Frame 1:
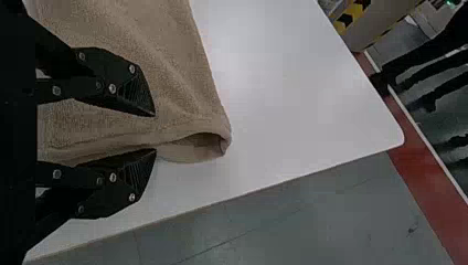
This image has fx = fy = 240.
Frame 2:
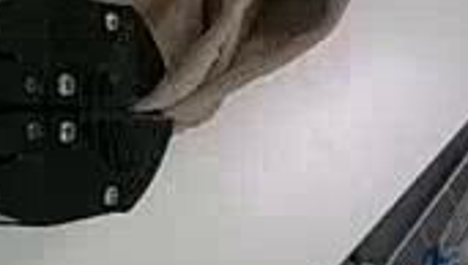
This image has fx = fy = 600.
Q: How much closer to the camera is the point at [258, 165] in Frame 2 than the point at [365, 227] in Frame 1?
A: 98.3 centimeters
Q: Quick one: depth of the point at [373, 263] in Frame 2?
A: 185.8 centimeters
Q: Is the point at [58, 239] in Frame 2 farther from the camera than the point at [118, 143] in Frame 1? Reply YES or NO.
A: YES
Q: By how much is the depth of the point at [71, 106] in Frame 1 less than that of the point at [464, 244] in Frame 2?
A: 160.6 centimeters
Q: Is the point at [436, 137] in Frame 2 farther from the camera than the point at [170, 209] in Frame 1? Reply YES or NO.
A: YES
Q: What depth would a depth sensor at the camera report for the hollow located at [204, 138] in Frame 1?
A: 23.9 centimeters
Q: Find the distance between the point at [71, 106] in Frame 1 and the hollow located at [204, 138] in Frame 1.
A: 11.6 centimeters
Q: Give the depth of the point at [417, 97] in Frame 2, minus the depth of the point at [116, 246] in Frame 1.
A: -32.7 centimeters
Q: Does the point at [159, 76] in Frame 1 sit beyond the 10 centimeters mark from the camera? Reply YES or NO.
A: YES
